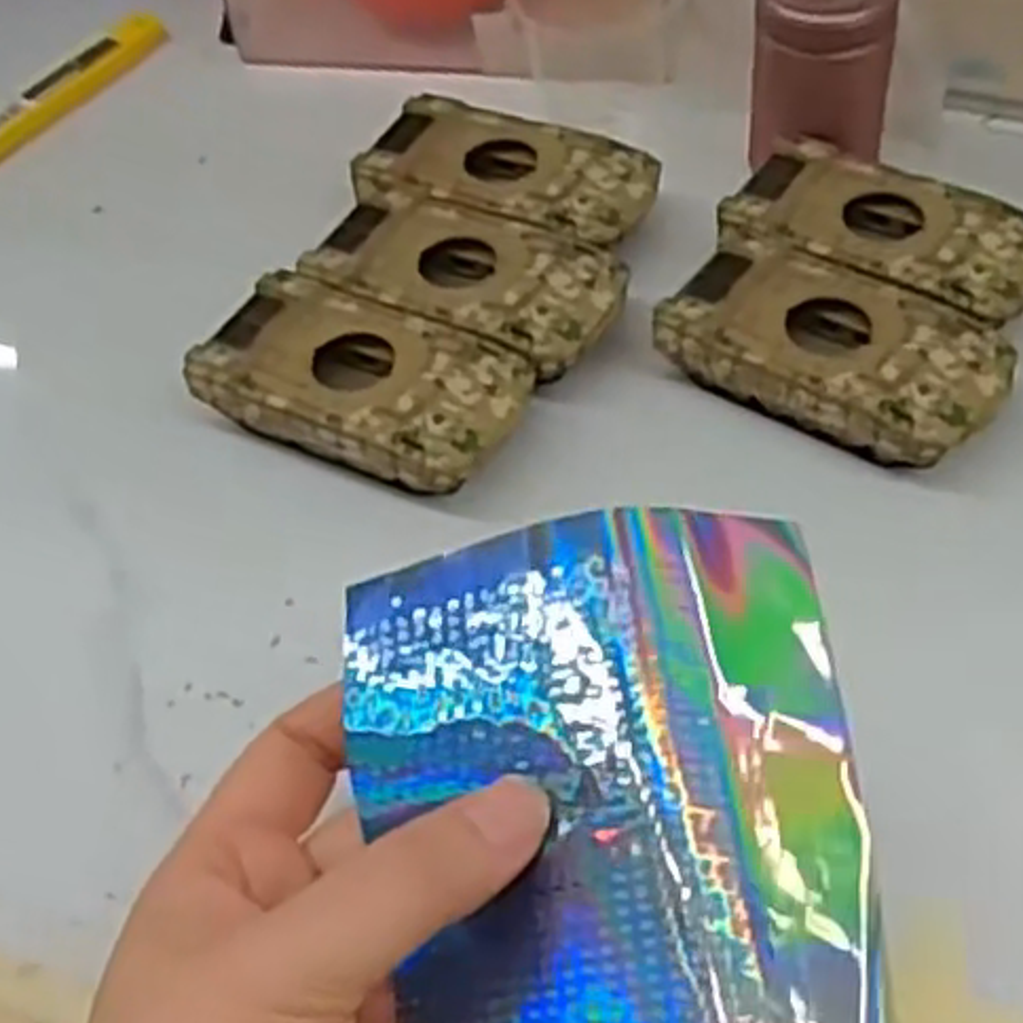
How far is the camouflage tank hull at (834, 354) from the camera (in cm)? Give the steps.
Edges: (681, 287), (992, 418)
Actual span ≈ 9.8 cm
Apparent span = √((992 − 681)² + (418 − 287)²) = 337 px
Focal length ≈ 1330 px
Depth = focal length × actual span ÷ apparent span = 1330 × 9.8 ÷ 337 = 38.7 cm
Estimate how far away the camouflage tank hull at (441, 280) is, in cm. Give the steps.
Edges: (349, 213), (606, 330)
Actual span ≈ 8.8 cm
Apparent span = √((606 − 349)² + (330 − 213)²) = 282 px
Depth = focal length × actual span ÷ apparent span = 1330 × 8.8 ÷ 282 = 41.5 cm
